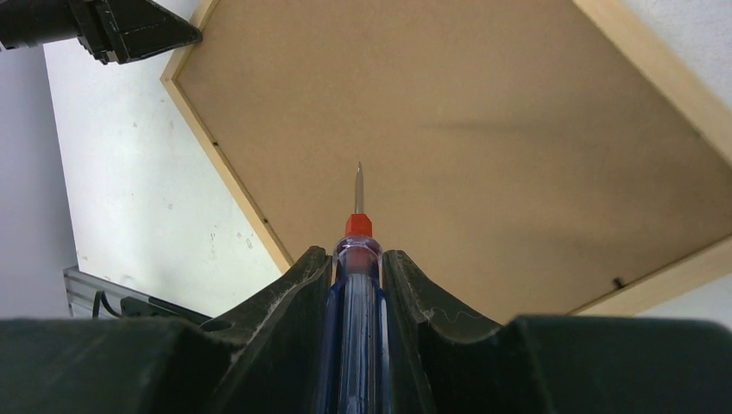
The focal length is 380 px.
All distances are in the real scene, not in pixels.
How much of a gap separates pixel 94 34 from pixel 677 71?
0.42 m

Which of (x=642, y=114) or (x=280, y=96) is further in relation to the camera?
(x=280, y=96)

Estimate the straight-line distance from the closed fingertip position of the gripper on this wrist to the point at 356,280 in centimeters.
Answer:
2.4

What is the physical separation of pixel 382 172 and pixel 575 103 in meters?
0.15

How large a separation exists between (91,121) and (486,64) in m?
0.56

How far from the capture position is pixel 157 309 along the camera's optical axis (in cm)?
52.7

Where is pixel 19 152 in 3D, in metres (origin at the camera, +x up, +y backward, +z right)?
(0.088, -0.600, -0.558)

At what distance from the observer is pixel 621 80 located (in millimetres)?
221

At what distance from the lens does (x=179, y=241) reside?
0.48 metres

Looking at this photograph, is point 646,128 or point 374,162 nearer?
point 646,128

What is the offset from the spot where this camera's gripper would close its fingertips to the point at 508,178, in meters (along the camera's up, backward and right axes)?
(0.038, -0.114, 0.105)

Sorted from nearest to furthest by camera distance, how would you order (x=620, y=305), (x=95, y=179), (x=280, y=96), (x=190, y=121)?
(x=620, y=305) → (x=280, y=96) → (x=190, y=121) → (x=95, y=179)

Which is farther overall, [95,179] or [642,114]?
[95,179]

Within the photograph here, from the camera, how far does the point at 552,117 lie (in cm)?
24.2

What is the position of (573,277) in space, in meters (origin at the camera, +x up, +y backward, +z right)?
(-0.048, -0.253, 0.143)

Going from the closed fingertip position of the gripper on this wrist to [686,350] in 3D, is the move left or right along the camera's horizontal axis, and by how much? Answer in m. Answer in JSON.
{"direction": "right", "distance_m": 0.030}

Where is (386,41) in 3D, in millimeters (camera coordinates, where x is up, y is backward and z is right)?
(128, -291, 18)

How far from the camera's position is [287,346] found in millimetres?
67

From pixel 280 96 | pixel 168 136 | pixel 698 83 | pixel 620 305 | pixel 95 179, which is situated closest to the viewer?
pixel 698 83

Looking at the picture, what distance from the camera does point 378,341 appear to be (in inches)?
4.30

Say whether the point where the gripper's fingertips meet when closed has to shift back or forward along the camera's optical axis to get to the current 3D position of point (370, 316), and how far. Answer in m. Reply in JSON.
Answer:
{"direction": "back", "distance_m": 0.035}

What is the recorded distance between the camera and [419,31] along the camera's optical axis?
0.28 meters

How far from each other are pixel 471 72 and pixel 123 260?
0.57m

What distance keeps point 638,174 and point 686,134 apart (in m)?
0.03

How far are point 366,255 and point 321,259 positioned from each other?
0.066 feet

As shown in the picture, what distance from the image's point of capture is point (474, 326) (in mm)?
73

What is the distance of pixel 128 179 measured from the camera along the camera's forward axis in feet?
1.71
